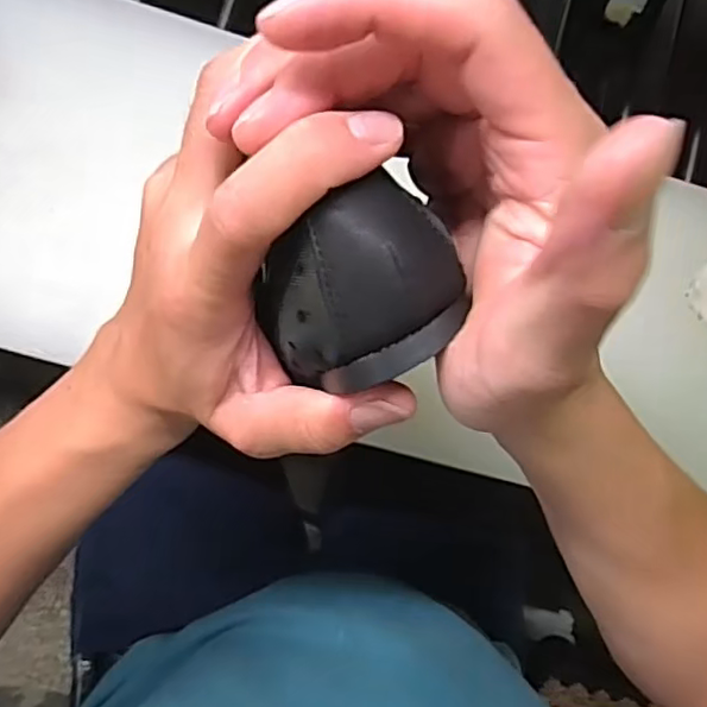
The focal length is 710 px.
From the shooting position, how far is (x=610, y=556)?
269mm

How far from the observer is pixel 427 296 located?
19.8 cm

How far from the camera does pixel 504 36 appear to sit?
6.50 inches

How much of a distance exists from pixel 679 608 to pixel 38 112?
0.46 meters

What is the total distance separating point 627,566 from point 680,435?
0.24 meters

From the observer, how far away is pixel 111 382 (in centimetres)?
29.9

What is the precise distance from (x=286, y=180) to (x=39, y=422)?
0.19 m

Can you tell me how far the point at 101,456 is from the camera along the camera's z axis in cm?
30.8

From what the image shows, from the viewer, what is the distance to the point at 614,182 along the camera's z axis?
12.0 cm

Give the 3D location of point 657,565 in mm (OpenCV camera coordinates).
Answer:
(119, 82, 267)

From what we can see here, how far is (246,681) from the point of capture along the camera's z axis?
401 millimetres

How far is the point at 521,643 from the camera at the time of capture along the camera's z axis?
672 mm

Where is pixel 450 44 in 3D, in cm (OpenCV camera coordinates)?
(2.4, -7.3, 16.7)

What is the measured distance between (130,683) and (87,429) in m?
0.30

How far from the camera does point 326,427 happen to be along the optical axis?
0.23 m

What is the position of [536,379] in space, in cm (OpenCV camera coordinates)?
(4.6, 0.6, 17.2)

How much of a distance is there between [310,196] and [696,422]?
38.2cm

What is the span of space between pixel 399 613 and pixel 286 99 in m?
0.33
